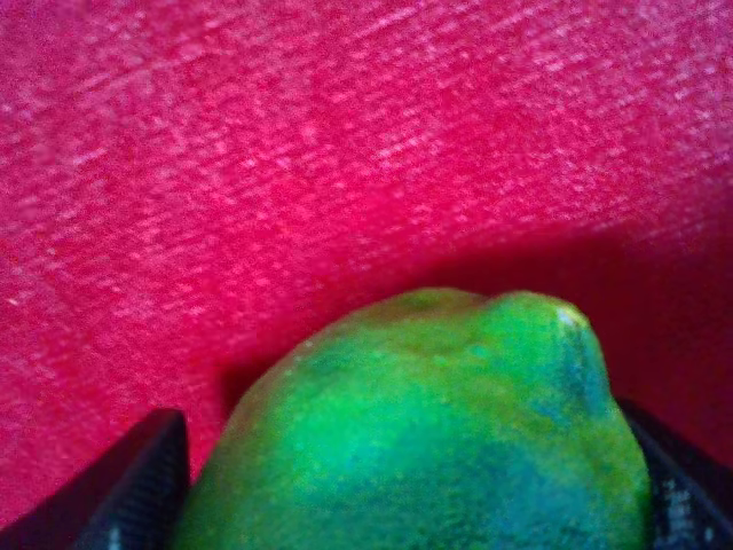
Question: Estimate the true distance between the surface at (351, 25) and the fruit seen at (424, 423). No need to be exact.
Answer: Around 0.06 m.

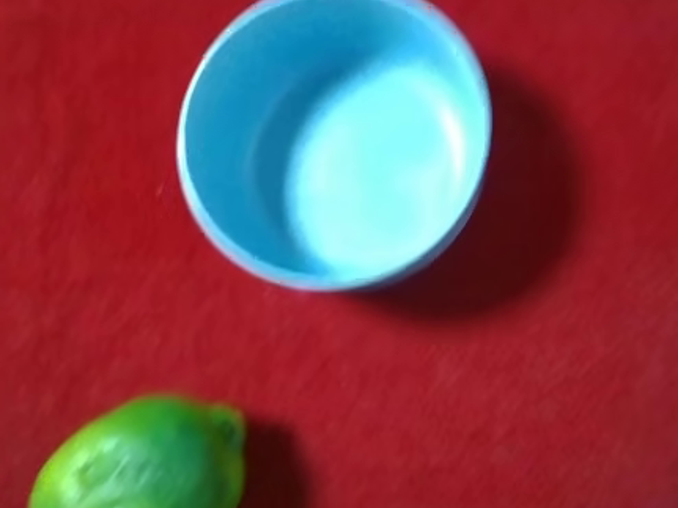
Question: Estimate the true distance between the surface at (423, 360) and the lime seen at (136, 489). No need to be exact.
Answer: Around 0.12 m.

